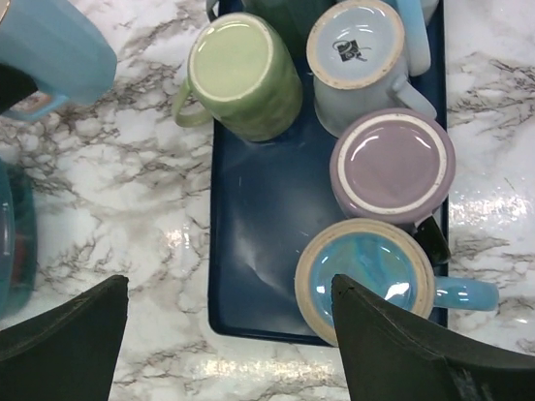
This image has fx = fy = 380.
Moving the navy tray seen at [272, 198] horizontally to reach the light blue faceted mug seen at [369, 251]: right or left?
a. left b. right
b
Relative to the light blue faceted mug seen at [369, 251], is the navy tray seen at [272, 198] farther from or closer to the camera?
a. farther b. closer
a
Going by the photo, to move the pale green mug seen at [242, 77] to where the light blue faceted mug seen at [369, 251] is, would you go right or left?
a. left b. right
b
Image-space vertical direction needed to move the pale green mug seen at [242, 77] onto the light blue faceted mug seen at [369, 251]: up or down?
a. down b. up
a
What vertical direction in the picture is the navy tray seen at [272, 198] from the pale green mug seen at [242, 77], up or down?
a. up b. down
b
